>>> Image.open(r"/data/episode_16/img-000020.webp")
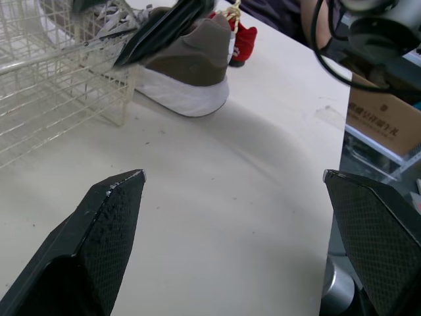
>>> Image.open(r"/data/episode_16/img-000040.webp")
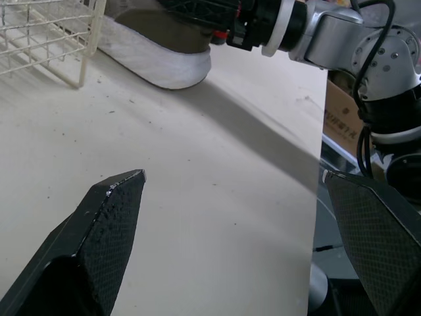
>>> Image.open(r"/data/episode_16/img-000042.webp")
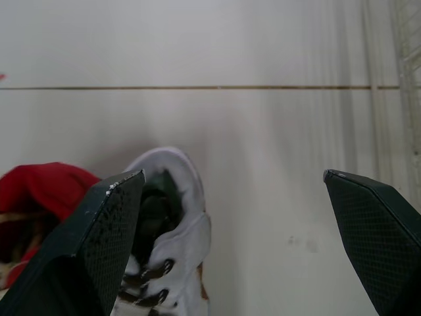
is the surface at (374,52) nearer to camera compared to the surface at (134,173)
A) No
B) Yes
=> A
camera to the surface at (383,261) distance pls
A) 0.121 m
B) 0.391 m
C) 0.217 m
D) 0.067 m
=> D
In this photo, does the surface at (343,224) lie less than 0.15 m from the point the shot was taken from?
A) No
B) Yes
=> B
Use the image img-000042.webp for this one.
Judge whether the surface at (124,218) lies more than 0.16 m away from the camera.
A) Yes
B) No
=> B
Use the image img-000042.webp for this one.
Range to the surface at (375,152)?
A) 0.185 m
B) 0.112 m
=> A
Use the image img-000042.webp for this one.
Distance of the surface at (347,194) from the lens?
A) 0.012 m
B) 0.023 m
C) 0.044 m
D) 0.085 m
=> D
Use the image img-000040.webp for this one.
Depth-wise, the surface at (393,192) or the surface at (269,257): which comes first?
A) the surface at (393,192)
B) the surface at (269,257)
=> A
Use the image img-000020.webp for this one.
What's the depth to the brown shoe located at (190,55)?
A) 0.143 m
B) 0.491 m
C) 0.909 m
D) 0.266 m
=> D
